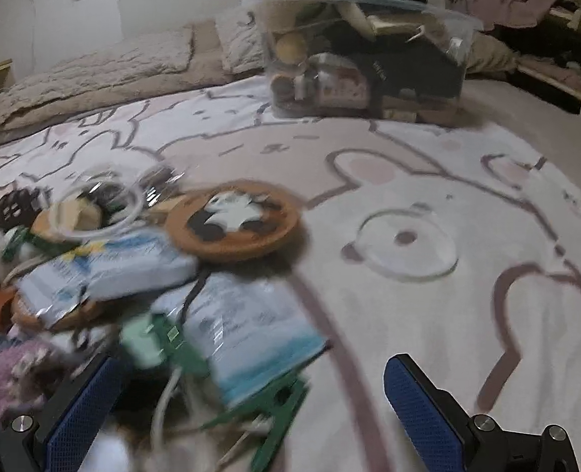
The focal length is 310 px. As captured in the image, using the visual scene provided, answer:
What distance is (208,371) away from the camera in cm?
11.8

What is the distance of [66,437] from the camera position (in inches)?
2.10

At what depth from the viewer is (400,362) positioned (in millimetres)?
101

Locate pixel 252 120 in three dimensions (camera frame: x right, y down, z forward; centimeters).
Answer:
(-5.7, -18.5, 46.9)

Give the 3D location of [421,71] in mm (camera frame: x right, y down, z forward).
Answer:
(210, -261, 411)

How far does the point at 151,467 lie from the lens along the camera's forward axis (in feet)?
0.319

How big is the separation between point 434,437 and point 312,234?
172 mm

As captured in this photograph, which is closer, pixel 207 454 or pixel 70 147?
pixel 207 454

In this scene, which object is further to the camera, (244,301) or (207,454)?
(244,301)

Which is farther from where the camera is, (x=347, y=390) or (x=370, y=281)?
(x=370, y=281)

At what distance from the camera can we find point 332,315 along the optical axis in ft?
0.557

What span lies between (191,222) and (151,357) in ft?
0.323

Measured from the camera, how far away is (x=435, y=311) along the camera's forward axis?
0.165m

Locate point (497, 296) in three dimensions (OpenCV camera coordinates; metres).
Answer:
(0.137, 0.035, 0.168)

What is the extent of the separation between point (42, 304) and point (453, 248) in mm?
281

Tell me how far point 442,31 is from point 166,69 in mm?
671

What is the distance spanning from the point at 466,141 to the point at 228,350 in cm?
43.4

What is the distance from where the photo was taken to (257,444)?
10.8cm

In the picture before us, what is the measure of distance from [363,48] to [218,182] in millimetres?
310

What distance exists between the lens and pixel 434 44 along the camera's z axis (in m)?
0.377

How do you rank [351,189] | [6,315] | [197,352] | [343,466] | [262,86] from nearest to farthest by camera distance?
[343,466] < [197,352] < [6,315] < [351,189] < [262,86]

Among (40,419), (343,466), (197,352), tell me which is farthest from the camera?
(197,352)

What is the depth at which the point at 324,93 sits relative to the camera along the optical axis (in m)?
0.448
